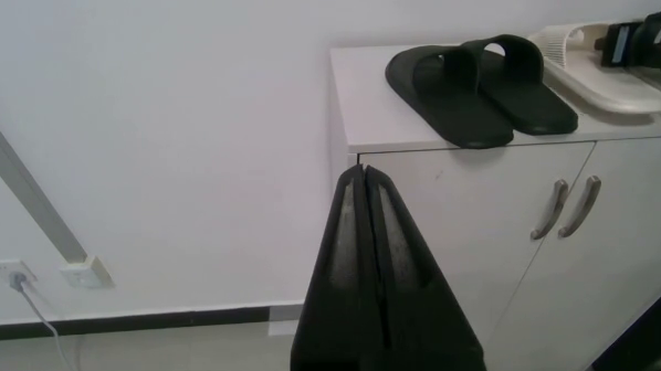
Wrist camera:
Q: which is deeper pixel [161, 73] or the handles at pixel [554, 212]
Answer in a sentence.
A: Pixel [161, 73] lies farther out.
Q: Ranking pixel [652, 76] and pixel [268, 134] by distance from the camera, which comes out farther? Tell me briefly.
A: Probably pixel [268, 134].
Q: In terms of distance to the camera, which is greater: pixel [87, 205] or pixel [534, 226]? Answer in a sentence.
A: The more distant is pixel [87, 205].
Q: Estimate the camera's range to pixel [588, 105]. Answer in a sentence.
A: I'd say 350 mm.
Q: What is the depth value of pixel [590, 175]? Tell me briefly.
A: Close to 347 mm.
